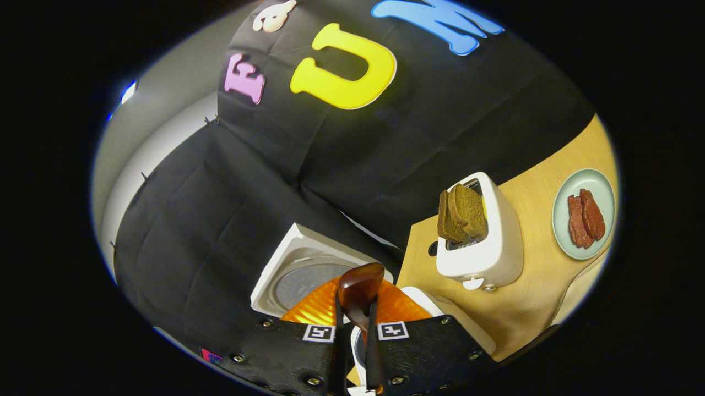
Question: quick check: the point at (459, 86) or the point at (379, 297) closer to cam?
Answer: The point at (379, 297).

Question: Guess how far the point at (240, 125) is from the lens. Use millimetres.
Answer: 590 millimetres.

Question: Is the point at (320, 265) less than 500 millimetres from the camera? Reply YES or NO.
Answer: YES.

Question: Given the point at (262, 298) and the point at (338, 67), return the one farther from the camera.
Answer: The point at (338, 67).

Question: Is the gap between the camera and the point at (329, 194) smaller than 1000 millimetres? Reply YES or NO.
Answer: YES.

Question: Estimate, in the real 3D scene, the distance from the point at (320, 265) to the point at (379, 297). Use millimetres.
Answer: 165 millimetres.

